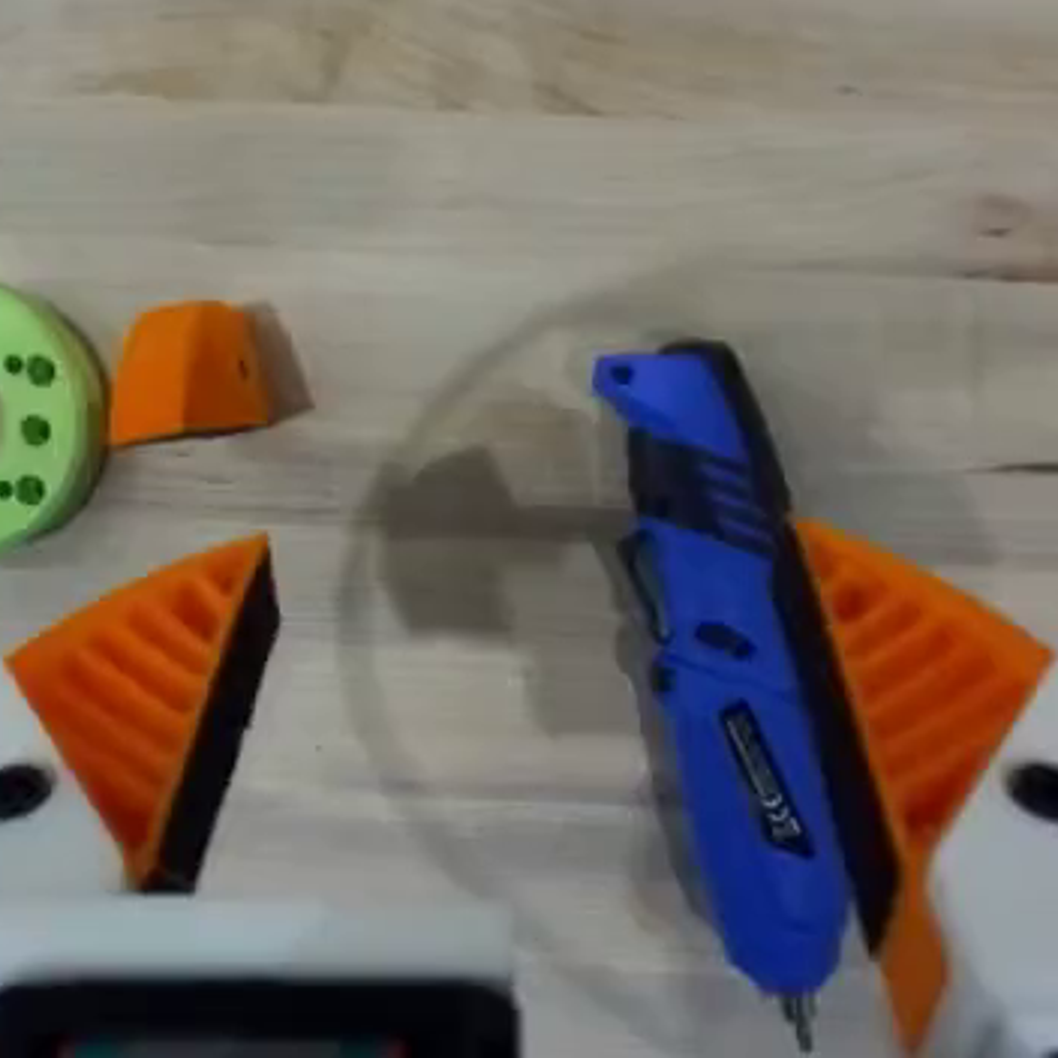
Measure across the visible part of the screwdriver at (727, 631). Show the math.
Real size ≈ 19.7 cm
Opposite edges: (646, 353), (829, 976)
Apparent size = √((829 − 646)² + (976 − 353)²) = 649 px
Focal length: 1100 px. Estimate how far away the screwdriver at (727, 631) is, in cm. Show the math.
Distance = focal length × real size / apparent size = 1100 × 19.7 / 649 = 33.4 cm
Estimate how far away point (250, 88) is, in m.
0.356
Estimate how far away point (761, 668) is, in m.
0.323
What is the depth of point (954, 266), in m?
0.350
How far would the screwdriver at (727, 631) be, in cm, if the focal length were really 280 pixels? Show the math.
Distance = focal length × real size / apparent size = 280 × 19.7 / 649 = 8.5 cm
